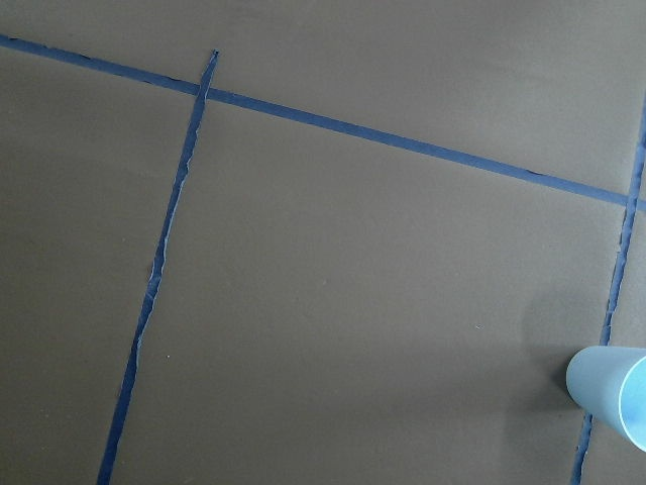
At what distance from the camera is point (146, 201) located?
397 mm

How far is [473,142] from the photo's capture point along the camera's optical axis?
424mm

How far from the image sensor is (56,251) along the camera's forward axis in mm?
389

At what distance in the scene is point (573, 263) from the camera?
1.404 ft

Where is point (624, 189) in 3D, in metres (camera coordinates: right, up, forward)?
(0.279, 0.052, 0.435)

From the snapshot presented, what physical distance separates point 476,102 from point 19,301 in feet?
1.41

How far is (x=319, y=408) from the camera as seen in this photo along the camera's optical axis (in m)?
0.40

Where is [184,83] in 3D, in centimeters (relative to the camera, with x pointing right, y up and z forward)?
(-12.0, 13.9, 40.4)

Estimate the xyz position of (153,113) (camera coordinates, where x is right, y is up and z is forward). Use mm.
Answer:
(-145, 112, 401)

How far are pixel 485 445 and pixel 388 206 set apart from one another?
0.23 meters

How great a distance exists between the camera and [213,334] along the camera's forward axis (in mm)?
397

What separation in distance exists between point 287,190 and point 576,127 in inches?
10.78

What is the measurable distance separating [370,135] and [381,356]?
19.4cm

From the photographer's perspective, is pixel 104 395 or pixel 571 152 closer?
pixel 104 395

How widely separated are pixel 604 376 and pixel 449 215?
176 mm

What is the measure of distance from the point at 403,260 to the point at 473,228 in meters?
0.07

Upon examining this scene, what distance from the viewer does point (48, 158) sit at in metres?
0.39

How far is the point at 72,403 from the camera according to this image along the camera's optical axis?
1.261 feet

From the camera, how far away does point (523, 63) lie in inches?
16.99
